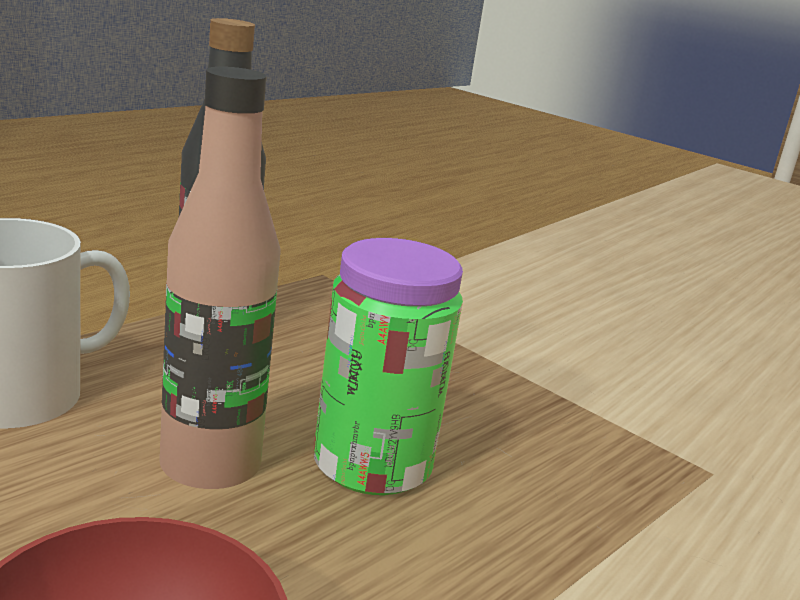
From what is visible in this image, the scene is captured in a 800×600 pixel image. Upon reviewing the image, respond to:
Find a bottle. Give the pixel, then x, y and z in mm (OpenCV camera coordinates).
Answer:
(221, 297), at (-93, -1, 478)

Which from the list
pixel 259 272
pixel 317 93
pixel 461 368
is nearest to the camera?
pixel 259 272

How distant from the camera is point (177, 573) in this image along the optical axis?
424 millimetres

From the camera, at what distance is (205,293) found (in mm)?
477

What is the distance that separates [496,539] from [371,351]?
0.130 m

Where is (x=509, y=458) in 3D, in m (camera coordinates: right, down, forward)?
(0.072, 0.104, 0.599)

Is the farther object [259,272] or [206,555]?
[259,272]

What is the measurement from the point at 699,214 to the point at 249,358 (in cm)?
87.8

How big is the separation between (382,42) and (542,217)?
6.894 ft

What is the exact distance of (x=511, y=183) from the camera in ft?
12.285

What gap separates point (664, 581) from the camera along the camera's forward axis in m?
0.506

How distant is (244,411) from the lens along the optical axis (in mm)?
514

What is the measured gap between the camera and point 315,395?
640 mm

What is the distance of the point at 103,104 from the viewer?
3.881 m

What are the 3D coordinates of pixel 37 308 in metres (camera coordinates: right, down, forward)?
(-0.210, 0.005, 0.532)

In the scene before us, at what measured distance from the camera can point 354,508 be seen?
52.7 cm

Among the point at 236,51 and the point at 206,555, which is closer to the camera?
the point at 206,555

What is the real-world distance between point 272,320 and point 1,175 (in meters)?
2.771
